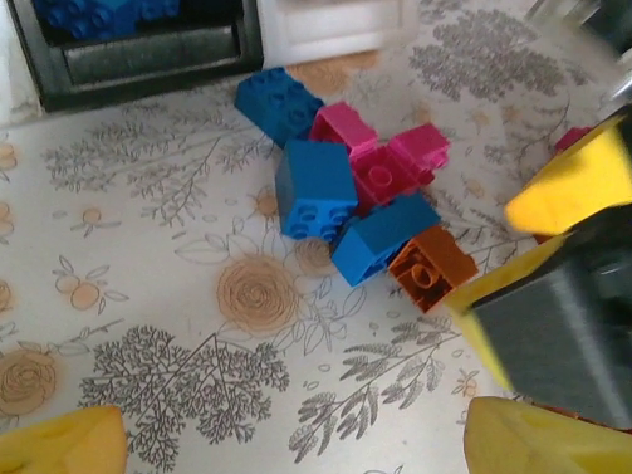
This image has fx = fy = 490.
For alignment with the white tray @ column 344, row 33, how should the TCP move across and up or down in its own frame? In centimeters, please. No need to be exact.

3 right and 6 up

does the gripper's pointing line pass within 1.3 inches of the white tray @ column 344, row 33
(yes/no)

no

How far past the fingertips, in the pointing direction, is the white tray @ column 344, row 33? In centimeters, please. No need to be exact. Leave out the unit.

26

